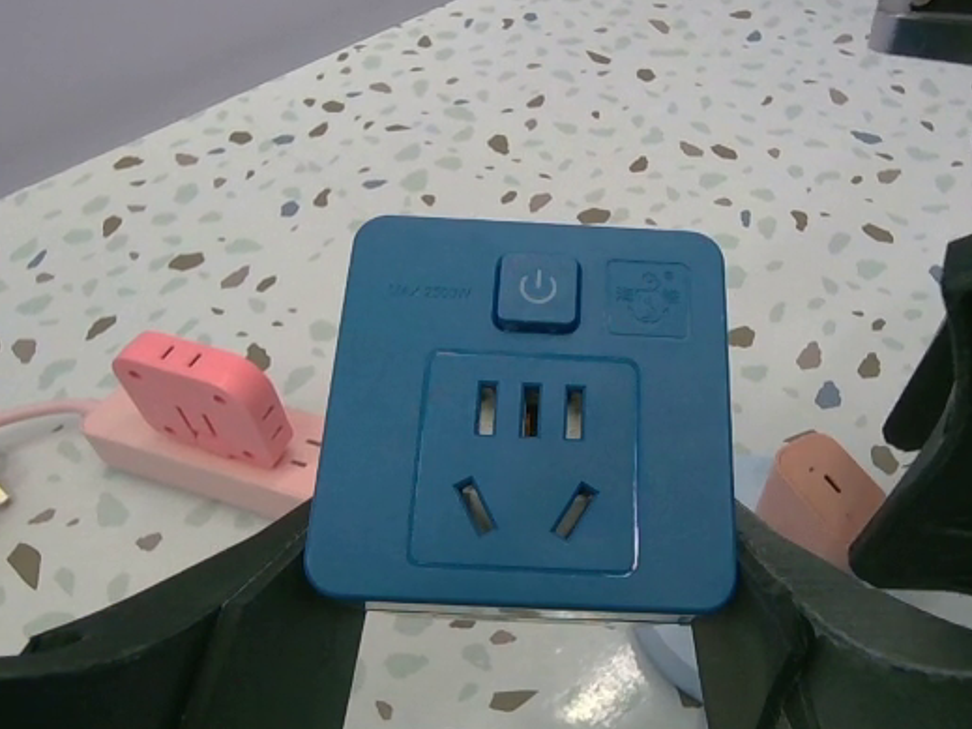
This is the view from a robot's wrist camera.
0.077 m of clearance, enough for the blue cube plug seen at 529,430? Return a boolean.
true
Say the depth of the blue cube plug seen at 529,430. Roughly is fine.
Around 4 in.
